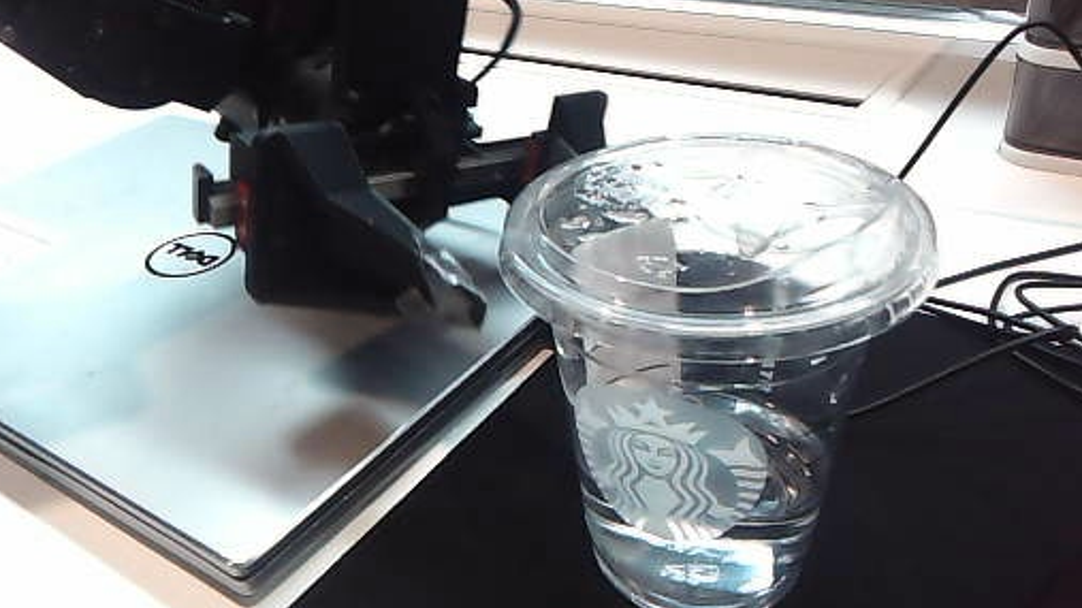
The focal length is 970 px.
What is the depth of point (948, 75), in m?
0.567
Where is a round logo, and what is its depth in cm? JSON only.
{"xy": [191, 257], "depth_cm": 42.9}
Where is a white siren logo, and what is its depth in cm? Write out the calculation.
Pixel: (669, 464)
Endpoints: (579, 437), (759, 497)
Apparent size = sqrt((759 - 579)^2 + (497 - 437)^2) = 190 px
Real size: about 4.4 cm
Distance = focal length * real size / apparent size = 970 * 4.4 / 190 = 22.5 cm
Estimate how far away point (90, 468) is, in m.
0.315
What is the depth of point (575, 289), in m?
0.206
